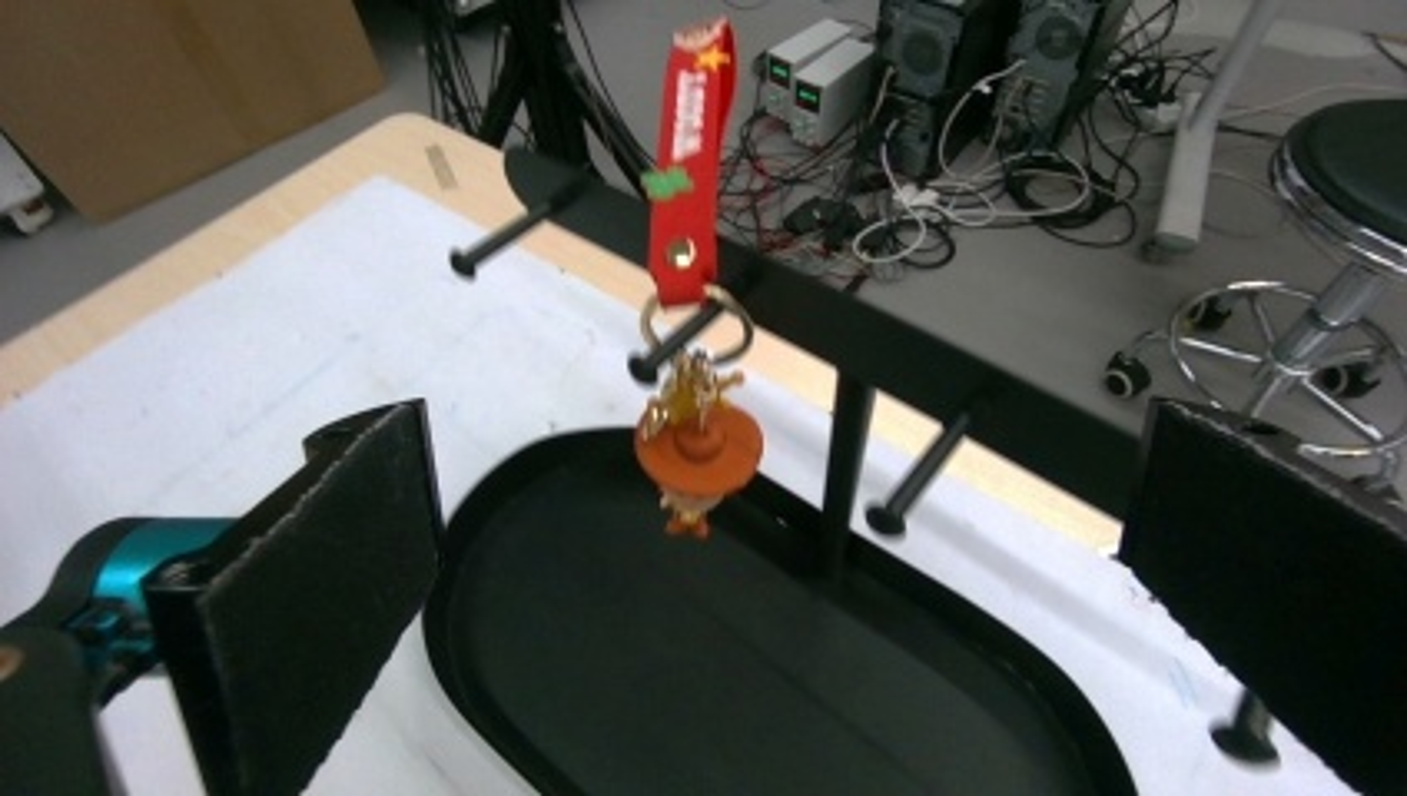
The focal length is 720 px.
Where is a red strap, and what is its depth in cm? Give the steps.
Pixel: (701, 74)
Edges: (657, 158), (720, 165)
Apparent size = sqrt((720 - 657)^2 + (165 - 158)^2) = 63 px
True size: about 1.7 cm
Depth = focal length * true size / apparent size = 720 * 1.7 / 63 = 19.4 cm
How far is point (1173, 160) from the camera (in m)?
1.441
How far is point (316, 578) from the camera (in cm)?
6.5
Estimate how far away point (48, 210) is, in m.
1.501
